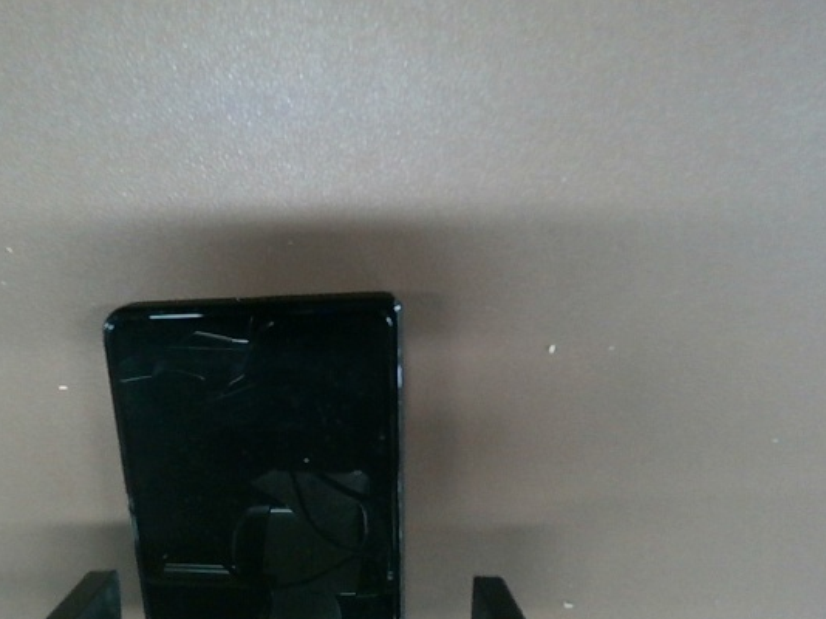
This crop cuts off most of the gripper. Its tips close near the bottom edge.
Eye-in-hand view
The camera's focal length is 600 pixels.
Is the gap between the fingertips and the phone near (x=257, y=448) smaller than 28 mm? Write 1 for yes and 0 for no. Answer: 0
